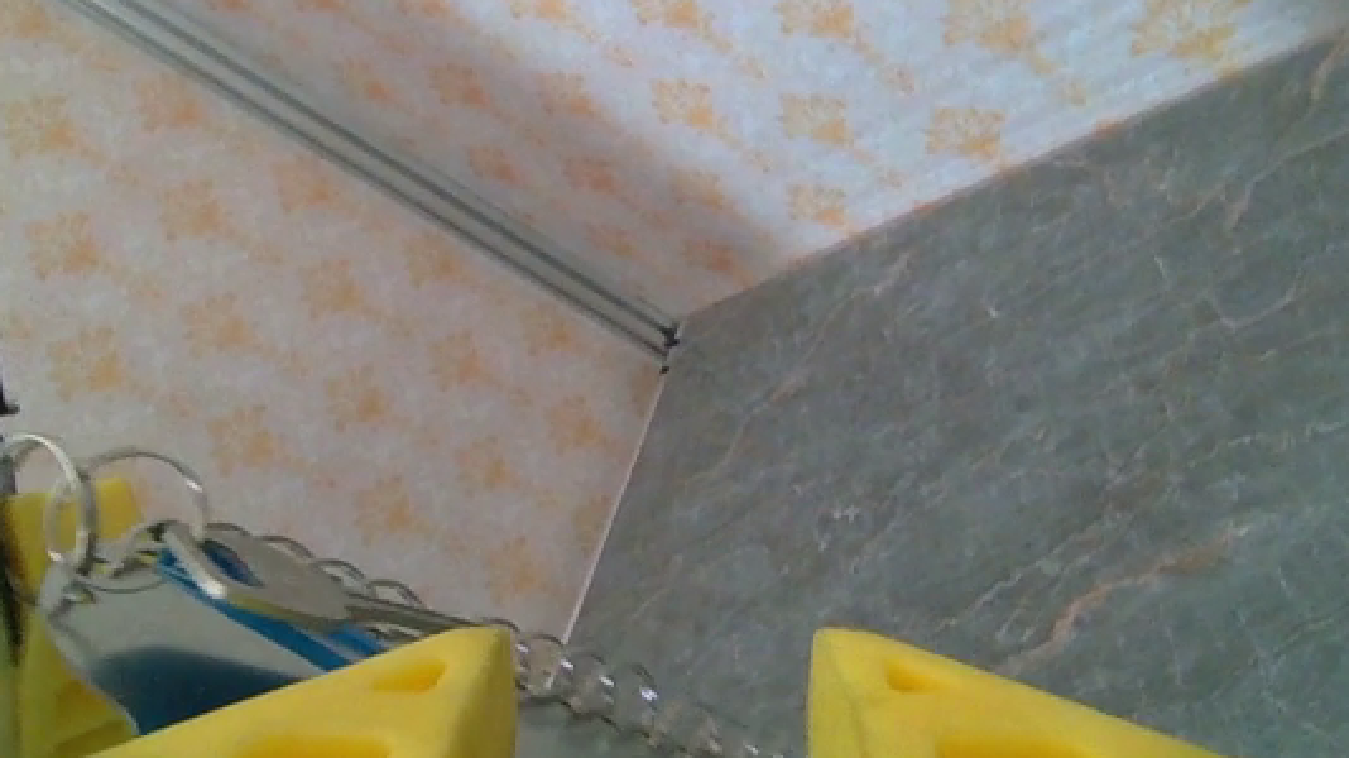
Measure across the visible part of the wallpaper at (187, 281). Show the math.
Physical span ~ 29.1 cm
Edge pixels: (86, 450), (276, 134)
Span in pixels = sqrt((276 - 86)**2 + (450 - 134)**2) = 369 px
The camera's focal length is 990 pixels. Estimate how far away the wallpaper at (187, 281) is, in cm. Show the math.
Distance from the camera = focal length * physical span / span in pixels = 990 * 29.1 / 369 = 78.1 cm
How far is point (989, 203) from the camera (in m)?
0.60
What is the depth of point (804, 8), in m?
0.56
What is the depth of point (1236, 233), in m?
0.44
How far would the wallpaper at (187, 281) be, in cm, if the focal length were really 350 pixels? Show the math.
Distance from the camera = focal length * physical span / span in pixels = 350 * 29.1 / 369 = 27.6 cm
